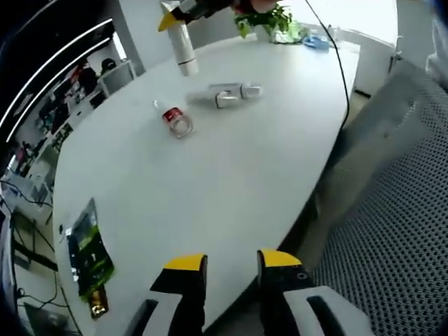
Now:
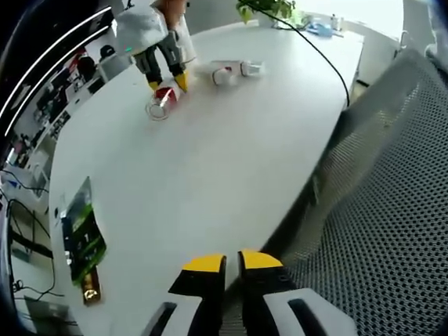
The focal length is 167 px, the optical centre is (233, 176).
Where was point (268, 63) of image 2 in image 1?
[267, 81]
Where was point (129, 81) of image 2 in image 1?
[131, 98]
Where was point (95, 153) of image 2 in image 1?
[99, 171]
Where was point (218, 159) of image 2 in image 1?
[222, 183]
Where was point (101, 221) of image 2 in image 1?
[107, 241]
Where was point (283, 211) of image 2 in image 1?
[285, 232]
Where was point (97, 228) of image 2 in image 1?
[104, 248]
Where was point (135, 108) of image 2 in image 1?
[137, 127]
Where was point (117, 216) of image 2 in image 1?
[124, 237]
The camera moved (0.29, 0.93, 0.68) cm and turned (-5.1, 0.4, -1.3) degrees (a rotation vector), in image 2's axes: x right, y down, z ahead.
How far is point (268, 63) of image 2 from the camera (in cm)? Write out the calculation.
In image 1: (267, 81)
Lens distortion: too large to triangulate
Depth by eye ~ 31.8 cm
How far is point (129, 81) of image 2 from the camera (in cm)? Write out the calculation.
In image 1: (131, 98)
Lens distortion: too large to triangulate
Depth by eye ~ 47.6 cm
